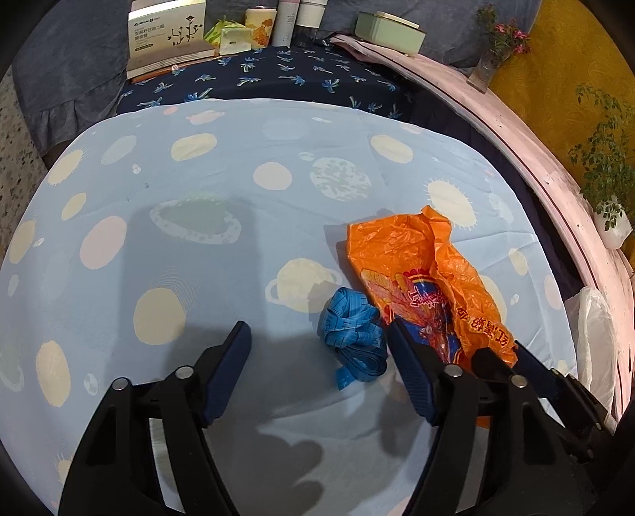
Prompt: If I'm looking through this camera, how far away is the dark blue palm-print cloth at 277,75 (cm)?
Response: 37.2

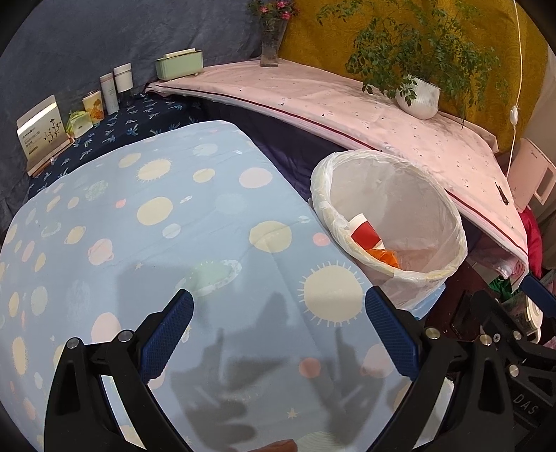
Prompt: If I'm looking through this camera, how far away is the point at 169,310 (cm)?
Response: 8.6

